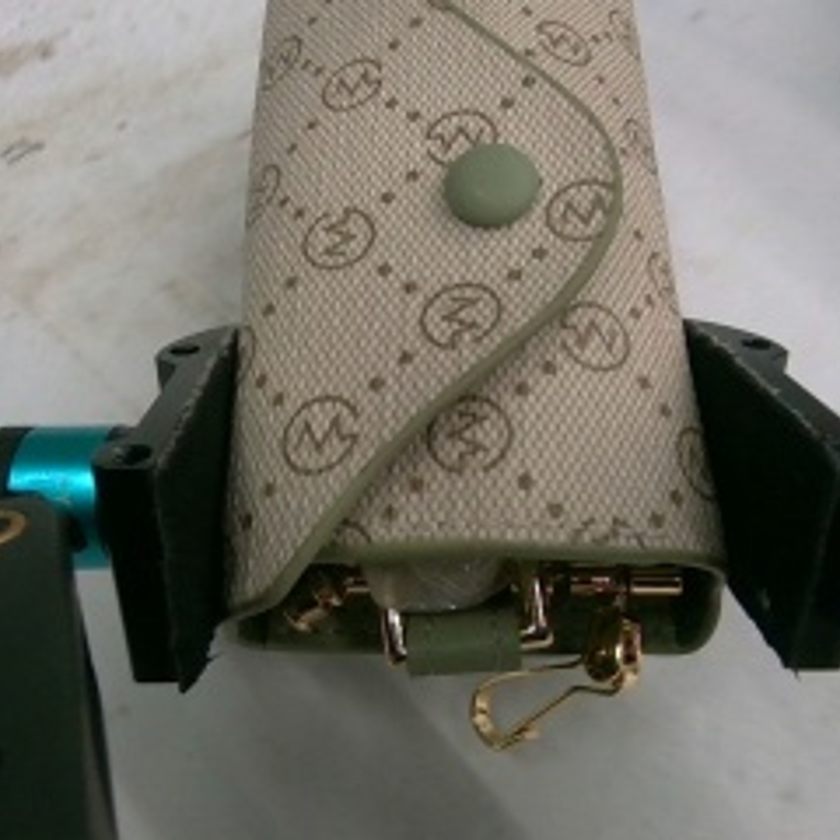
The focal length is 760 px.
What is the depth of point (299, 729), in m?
0.103
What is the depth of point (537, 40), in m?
0.103
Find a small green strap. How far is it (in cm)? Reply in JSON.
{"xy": [460, 642], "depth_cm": 8.3}
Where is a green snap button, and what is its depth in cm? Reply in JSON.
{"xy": [491, 183], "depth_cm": 8.9}
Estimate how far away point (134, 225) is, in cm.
14.5
